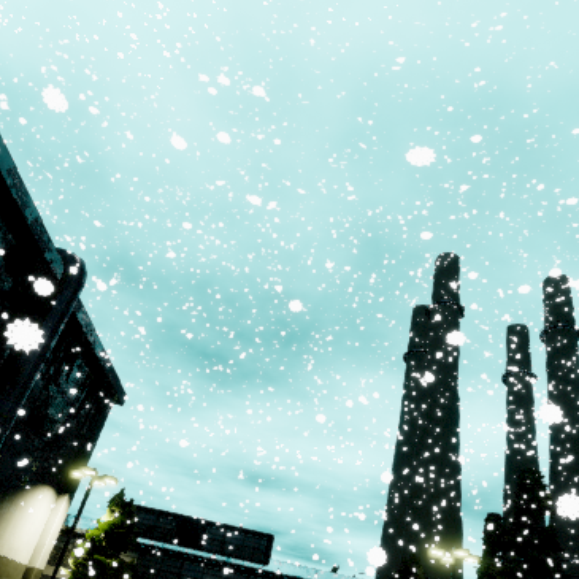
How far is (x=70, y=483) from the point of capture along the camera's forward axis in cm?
2681

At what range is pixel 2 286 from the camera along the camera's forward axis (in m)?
19.6

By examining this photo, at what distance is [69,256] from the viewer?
72.3 feet

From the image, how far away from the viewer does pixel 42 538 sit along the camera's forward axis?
982 inches

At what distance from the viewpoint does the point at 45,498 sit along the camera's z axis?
82.1ft

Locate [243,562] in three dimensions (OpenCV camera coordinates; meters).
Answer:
(-2.92, 17.19, 29.55)

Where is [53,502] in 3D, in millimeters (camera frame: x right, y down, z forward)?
(-12716, 11564, 25938)

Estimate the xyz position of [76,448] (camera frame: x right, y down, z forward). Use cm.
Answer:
(-1210, 921, 2788)

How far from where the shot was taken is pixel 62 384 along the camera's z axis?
82.8ft

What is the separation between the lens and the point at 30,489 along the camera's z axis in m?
23.5

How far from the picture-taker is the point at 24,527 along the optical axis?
23388 millimetres

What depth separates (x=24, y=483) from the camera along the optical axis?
22.5 metres
